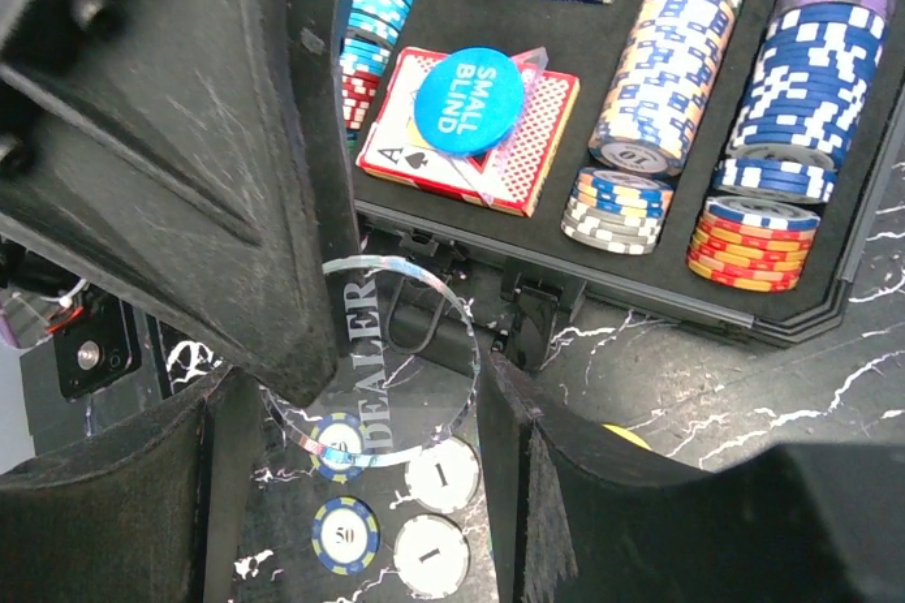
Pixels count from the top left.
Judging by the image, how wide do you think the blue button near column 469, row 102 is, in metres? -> 0.049 metres
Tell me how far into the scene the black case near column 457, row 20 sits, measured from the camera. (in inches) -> 11.2 inches
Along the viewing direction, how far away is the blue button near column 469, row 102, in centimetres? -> 24.7 centimetres
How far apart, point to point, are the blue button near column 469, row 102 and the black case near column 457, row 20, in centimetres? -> 6.8 centimetres
